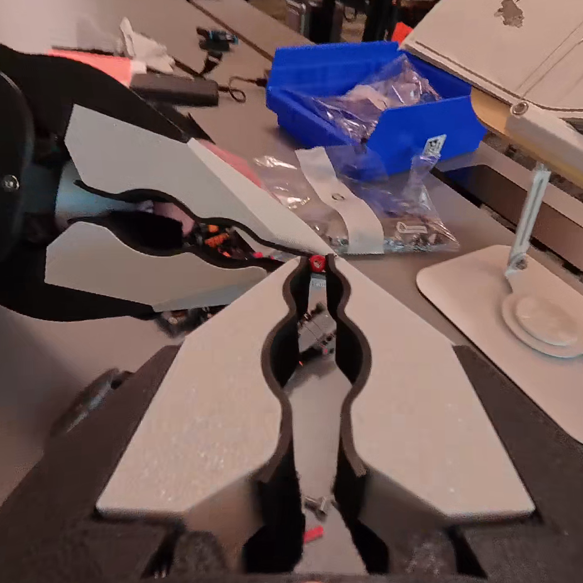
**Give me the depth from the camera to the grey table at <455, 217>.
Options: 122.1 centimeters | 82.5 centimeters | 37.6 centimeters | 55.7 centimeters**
55.7 centimeters

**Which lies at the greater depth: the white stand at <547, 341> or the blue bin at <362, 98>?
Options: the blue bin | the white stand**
the blue bin

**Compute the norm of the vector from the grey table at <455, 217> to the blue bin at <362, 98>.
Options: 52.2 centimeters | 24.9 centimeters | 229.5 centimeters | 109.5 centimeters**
24.9 centimeters

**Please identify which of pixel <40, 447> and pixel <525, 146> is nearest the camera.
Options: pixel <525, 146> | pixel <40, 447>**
pixel <40, 447>

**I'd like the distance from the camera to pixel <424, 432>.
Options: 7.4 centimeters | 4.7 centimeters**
7.4 centimeters

